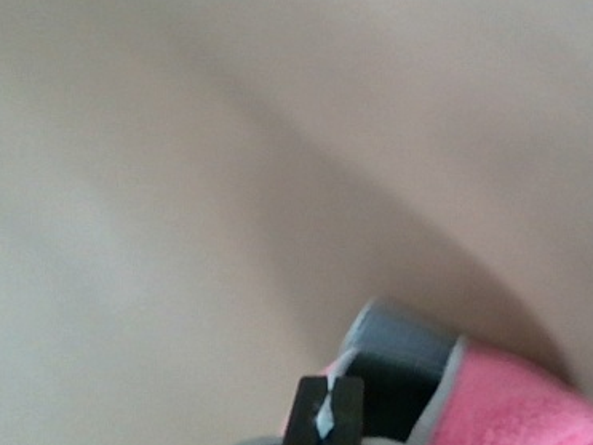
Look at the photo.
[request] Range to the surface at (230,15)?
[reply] approximately 0.301 m
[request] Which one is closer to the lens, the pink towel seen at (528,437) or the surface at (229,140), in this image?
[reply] the pink towel seen at (528,437)
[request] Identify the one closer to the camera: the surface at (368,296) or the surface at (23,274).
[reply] the surface at (368,296)
